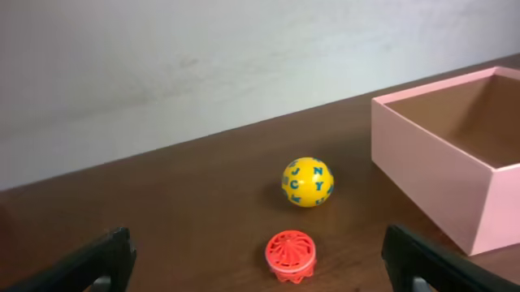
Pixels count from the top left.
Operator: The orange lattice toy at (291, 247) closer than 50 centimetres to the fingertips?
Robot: yes
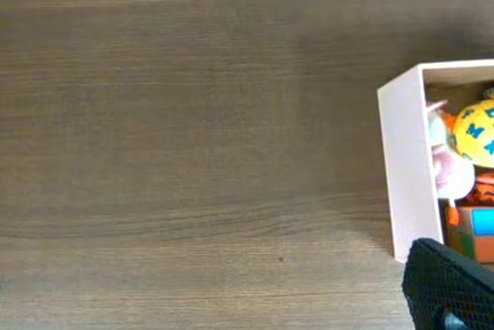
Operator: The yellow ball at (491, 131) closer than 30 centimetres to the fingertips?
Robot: no
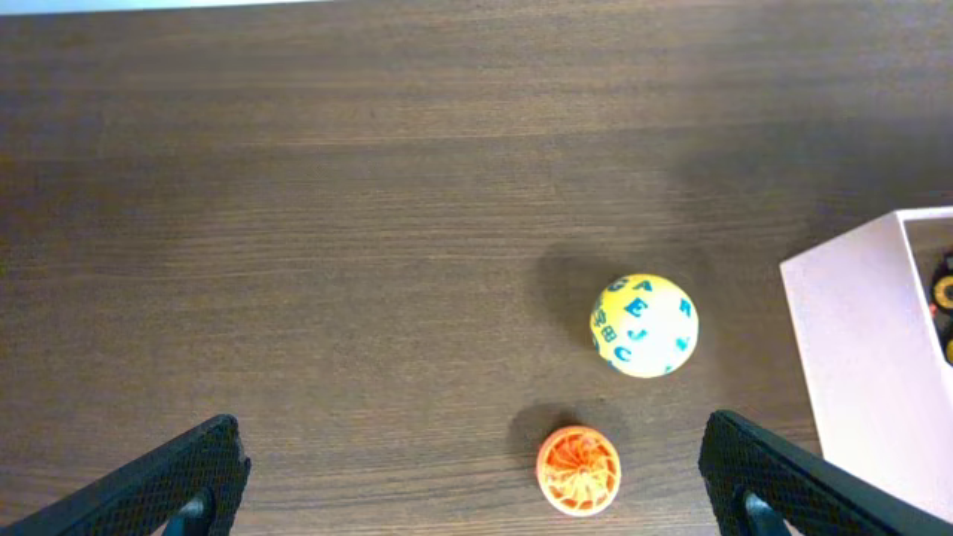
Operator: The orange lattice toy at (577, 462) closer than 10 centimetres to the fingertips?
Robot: no
